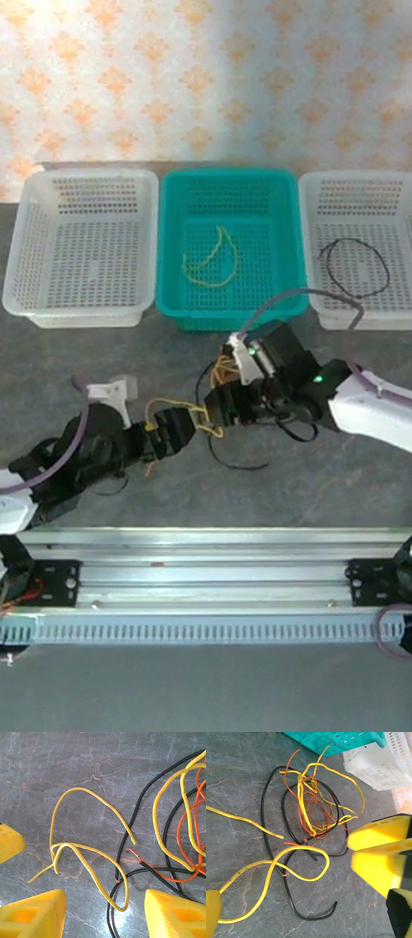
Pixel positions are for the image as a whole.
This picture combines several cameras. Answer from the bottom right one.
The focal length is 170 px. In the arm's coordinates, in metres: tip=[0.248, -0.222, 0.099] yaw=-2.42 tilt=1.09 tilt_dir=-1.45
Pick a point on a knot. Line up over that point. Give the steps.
Knot: pixel (302, 777)
Where the gripper would land: (232, 899)
Error right in the image ≈ 0.044 m
Error up in the image ≈ 0.133 m
Image right, in the arm's axes = (cos(yaw), sin(yaw)) = (cos(-2.42), sin(-2.42)) = (-0.751, -0.661)
Image up, in the arm's axes = (-sin(yaw), cos(yaw)) = (0.661, -0.751)
Move = error right × image right + error up × image up = 0.044 × (-0.751, -0.661) + 0.133 × (0.661, -0.751) = (0.055, -0.129) m
Target = tip + move = (0.248, -0.222) + (0.055, -0.129) = (0.303, -0.351) m
Distance to move = √(0.055² + (-0.129)²) = 0.140 m
Lined up before moving (within 0.02 m)? 0.140 ≥ 0.02, so no
